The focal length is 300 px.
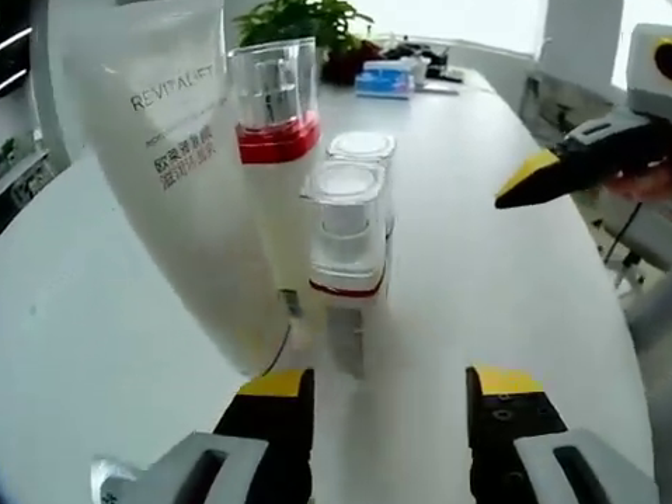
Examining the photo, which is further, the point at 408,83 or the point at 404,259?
the point at 408,83

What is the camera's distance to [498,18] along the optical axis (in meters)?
1.321

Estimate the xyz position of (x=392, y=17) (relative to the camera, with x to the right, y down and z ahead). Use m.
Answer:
(0.319, -1.629, 1.569)

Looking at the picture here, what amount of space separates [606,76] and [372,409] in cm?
251.3

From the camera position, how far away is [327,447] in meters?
0.135

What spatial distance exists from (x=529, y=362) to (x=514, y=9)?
227.3 cm

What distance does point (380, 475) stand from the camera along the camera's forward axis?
0.397 feet

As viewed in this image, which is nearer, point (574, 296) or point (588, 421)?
point (588, 421)

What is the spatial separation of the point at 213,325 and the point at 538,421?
0.113 meters

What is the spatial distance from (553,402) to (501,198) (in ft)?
0.436

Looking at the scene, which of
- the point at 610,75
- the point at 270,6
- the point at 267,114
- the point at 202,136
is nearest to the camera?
the point at 202,136

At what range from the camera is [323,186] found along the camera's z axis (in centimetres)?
9.6

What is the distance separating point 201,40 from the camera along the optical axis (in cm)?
6.4

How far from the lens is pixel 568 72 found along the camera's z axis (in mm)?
1285

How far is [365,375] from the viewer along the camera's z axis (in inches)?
6.57

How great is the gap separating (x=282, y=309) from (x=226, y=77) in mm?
110

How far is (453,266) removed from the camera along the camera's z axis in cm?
22.7

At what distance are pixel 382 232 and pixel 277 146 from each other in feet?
0.175

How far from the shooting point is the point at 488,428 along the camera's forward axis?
64 mm

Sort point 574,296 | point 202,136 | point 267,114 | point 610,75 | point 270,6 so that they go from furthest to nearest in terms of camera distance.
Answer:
point 610,75 > point 270,6 > point 574,296 > point 267,114 > point 202,136

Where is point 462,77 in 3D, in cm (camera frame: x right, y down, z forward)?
(47.4, -69.0, 94.7)

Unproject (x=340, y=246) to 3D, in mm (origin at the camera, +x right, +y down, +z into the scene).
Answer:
(1, -2, 100)

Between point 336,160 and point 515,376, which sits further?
point 336,160
